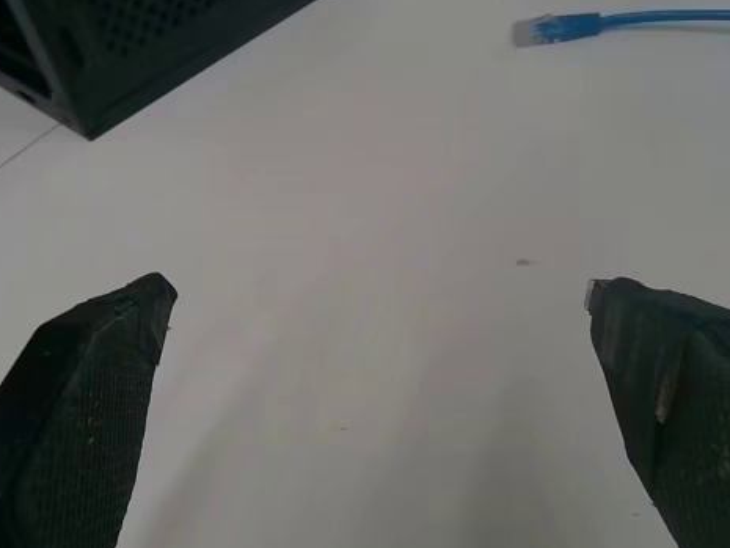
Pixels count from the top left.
depth reading for pixel (200, 96):
28.7 centimetres.
pixel (261, 365) compared to pixel (157, 102), nearer:
Pixel (261, 365).
relative depth pixel (18, 162) wrt pixel (253, 509):
11.3 centimetres.
distance camera to pixel (694, 474):
7.6 centimetres.
depth to pixel (401, 412):
16.7 centimetres.
